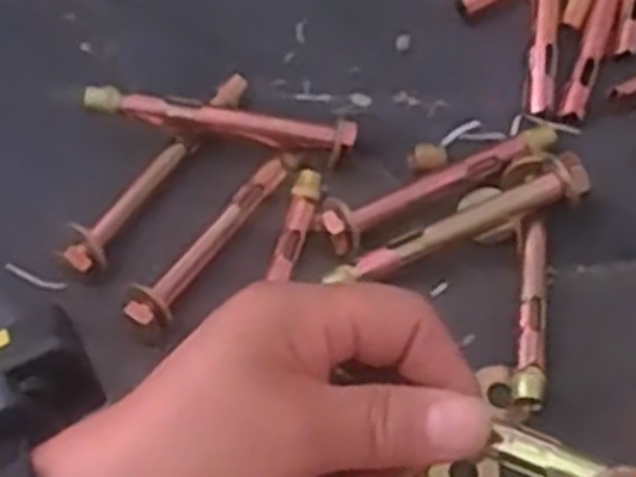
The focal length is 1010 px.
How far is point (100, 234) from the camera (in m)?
0.40
